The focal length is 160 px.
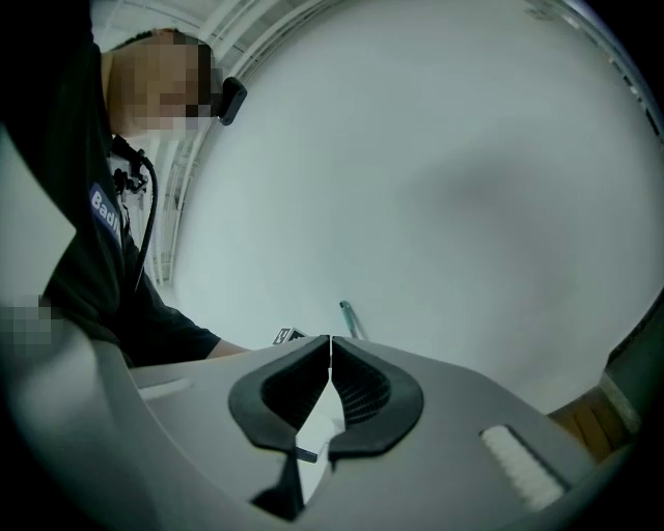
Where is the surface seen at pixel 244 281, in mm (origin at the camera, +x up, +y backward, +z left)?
(-113, -838, 514)

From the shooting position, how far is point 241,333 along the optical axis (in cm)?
99.1

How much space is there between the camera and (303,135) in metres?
0.503

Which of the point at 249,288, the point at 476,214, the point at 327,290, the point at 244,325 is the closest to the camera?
the point at 476,214

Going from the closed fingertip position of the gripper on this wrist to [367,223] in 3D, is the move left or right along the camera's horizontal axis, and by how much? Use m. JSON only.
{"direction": "right", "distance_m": 0.108}

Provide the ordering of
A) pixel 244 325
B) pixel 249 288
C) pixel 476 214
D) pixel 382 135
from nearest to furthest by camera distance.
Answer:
pixel 476 214, pixel 382 135, pixel 249 288, pixel 244 325

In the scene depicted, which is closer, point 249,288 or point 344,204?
point 344,204

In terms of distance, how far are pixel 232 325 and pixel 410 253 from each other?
4.206 feet

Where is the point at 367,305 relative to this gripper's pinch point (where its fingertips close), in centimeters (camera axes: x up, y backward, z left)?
(-8.4, -37.3, -11.7)

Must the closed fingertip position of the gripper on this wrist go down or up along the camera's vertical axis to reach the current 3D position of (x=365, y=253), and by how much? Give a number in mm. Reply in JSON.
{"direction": "up", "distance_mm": 79}

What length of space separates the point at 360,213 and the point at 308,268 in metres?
0.272

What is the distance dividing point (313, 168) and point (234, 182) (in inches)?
22.82

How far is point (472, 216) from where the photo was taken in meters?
0.302

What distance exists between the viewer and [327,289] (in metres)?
0.549

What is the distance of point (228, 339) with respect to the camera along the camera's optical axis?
1173mm

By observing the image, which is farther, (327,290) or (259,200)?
(259,200)

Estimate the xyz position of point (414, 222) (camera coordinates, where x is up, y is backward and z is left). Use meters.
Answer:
(0.104, -0.378, -0.213)

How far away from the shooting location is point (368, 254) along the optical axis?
456 mm

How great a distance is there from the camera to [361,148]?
412 mm

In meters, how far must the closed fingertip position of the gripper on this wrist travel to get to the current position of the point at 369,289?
0.383

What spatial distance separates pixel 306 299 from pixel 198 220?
134.1 cm

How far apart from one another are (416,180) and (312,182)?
33.7 centimetres

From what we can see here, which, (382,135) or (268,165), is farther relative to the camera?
(268,165)

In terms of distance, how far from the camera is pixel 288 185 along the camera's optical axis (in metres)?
0.571

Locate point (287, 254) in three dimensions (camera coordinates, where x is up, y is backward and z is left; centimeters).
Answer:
(3.1, -62.2, 18.3)

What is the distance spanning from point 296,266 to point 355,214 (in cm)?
30.5

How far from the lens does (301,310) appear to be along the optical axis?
632 mm
